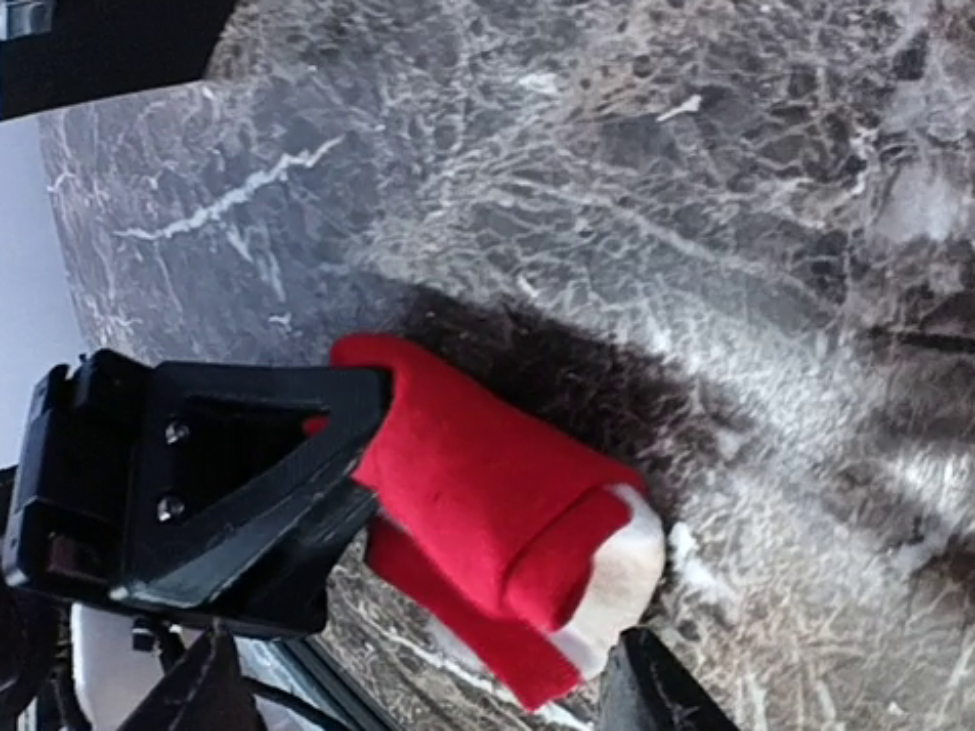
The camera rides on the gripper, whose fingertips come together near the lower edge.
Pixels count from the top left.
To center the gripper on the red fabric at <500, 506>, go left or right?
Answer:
right
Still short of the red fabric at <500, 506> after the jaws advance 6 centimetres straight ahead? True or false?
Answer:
False
